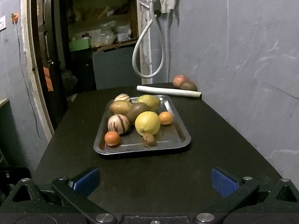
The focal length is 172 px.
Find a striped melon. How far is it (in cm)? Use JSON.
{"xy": [118, 124], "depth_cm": 37.8}
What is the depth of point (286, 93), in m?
0.233
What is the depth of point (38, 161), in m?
1.099
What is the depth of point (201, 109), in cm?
51.6
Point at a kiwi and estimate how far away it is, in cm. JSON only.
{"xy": [149, 139], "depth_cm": 34.6}
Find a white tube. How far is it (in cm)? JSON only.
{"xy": [168, 91], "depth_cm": 61.2}
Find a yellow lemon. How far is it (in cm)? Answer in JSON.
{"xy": [147, 123], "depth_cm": 36.2}
